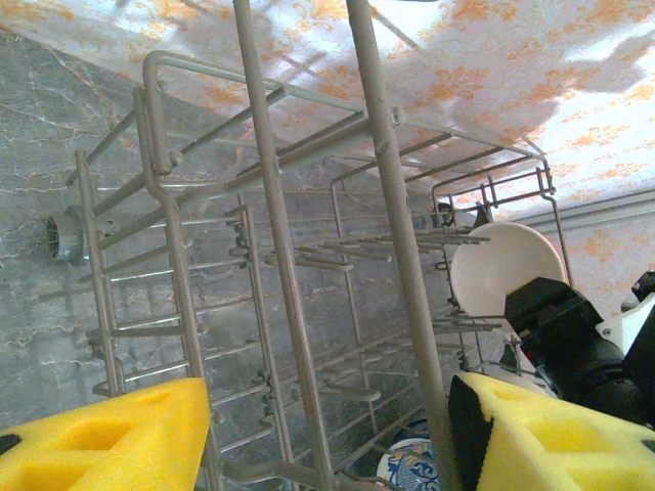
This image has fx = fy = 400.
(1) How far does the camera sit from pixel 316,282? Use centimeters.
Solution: 40.3 cm
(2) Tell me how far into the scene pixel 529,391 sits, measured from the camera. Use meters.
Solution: 0.080 m
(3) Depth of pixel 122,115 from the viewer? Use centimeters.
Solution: 29.3 cm
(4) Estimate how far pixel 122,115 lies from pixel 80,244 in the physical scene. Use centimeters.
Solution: 11.0 cm
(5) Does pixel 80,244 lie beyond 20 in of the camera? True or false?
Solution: false
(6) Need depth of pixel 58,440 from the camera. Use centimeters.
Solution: 6.6 cm
